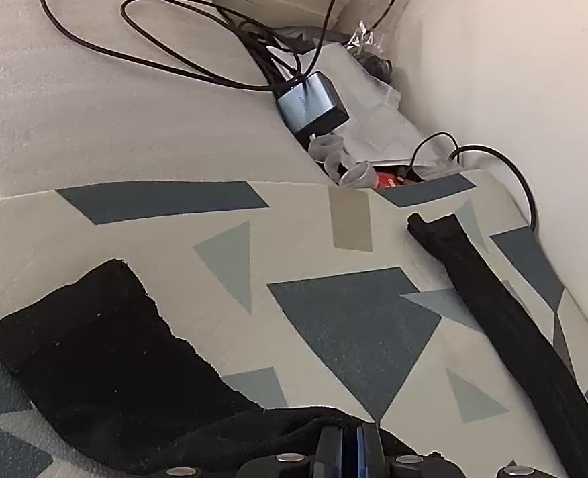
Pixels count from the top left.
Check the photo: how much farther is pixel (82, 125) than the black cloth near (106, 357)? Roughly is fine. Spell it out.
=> one hundred three millimetres
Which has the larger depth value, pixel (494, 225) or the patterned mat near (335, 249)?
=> pixel (494, 225)
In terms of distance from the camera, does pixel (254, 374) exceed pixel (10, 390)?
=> yes
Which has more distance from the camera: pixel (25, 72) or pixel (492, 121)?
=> pixel (492, 121)
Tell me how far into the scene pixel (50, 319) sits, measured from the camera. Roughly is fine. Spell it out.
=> two hundred twenty-nine millimetres
